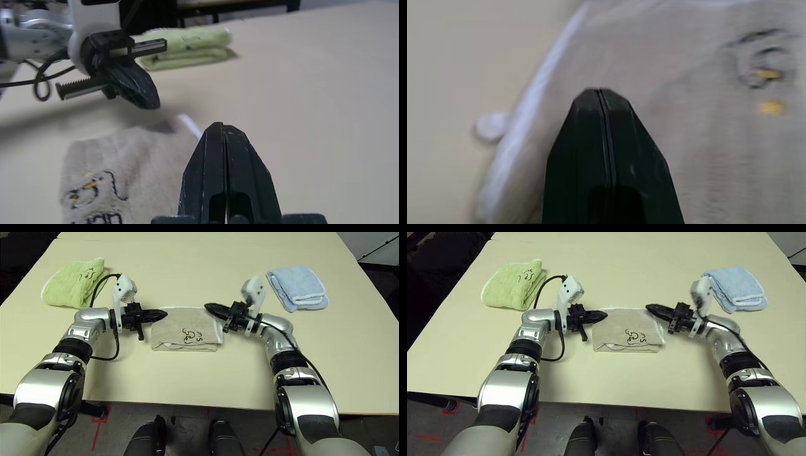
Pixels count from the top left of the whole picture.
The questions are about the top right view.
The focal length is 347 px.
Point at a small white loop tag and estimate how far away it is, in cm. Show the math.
Pixel: (492, 127)
Opposite edges: (473, 127), (506, 127)
Span in the image = 506 − 473 = 33 px
Physical span ≈ 1.8 cm
Depth = focal length × physical span / span in the image = 347 × 1.8 / 33 = 18.9 cm
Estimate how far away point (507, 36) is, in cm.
25.2
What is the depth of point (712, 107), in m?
0.190
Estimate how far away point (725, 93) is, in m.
0.198
